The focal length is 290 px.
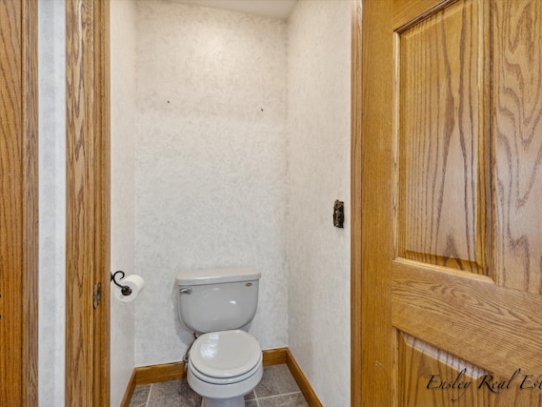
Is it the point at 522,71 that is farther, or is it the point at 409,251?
the point at 409,251

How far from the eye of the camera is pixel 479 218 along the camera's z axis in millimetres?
617

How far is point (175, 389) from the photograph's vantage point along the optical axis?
1.77m

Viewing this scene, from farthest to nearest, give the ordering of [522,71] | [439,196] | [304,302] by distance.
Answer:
[304,302] → [439,196] → [522,71]

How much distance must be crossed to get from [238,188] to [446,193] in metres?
1.45

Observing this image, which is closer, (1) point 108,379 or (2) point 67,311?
(2) point 67,311

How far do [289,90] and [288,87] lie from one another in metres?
0.03

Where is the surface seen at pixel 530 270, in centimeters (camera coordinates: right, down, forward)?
(48, 12, 53)

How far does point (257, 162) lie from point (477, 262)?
154 centimetres

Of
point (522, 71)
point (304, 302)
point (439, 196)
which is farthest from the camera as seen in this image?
point (304, 302)

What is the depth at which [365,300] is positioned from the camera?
0.96 metres

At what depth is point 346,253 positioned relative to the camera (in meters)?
1.25

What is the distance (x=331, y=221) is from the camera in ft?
4.61

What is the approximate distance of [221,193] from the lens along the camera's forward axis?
1946mm

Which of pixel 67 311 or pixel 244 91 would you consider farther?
pixel 244 91

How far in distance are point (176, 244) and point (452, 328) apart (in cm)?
159

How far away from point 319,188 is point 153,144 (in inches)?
43.0

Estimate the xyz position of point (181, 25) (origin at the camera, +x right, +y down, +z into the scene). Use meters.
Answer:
(-0.59, -1.17, 1.87)

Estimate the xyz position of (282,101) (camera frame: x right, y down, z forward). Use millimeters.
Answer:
(80, -728, 2049)

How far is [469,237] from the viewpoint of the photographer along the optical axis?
634mm

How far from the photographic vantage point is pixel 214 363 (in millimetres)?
1424

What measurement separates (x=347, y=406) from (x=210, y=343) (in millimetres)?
755

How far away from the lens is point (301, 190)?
1.81 m
